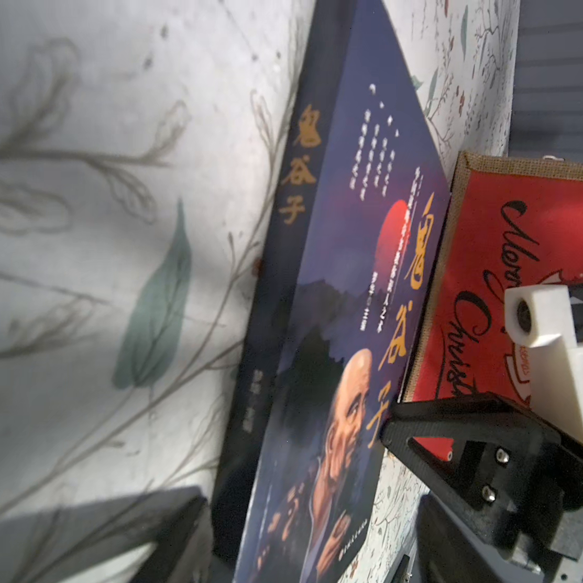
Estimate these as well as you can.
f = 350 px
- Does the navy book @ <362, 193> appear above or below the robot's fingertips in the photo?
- above
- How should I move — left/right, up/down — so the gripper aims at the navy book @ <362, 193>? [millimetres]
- right by 17 millimetres / up by 69 millimetres
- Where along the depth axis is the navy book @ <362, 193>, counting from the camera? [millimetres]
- 115 millimetres
